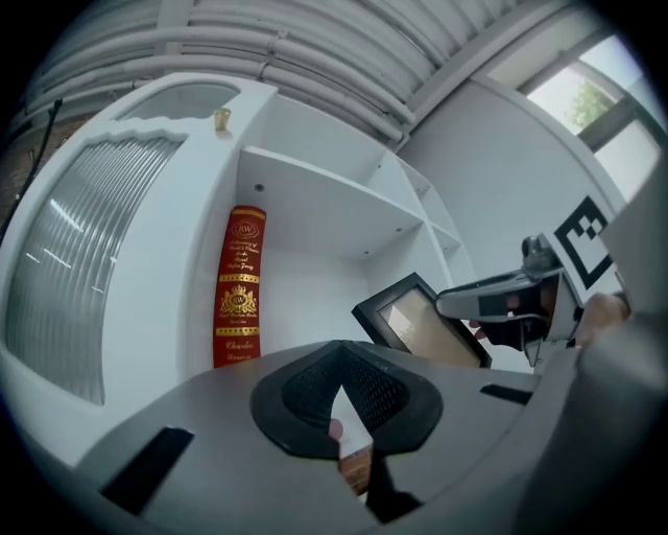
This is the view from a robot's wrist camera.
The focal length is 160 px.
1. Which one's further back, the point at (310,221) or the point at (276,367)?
point at (310,221)
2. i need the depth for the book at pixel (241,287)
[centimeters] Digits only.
16.1
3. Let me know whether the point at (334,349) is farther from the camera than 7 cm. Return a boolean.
True
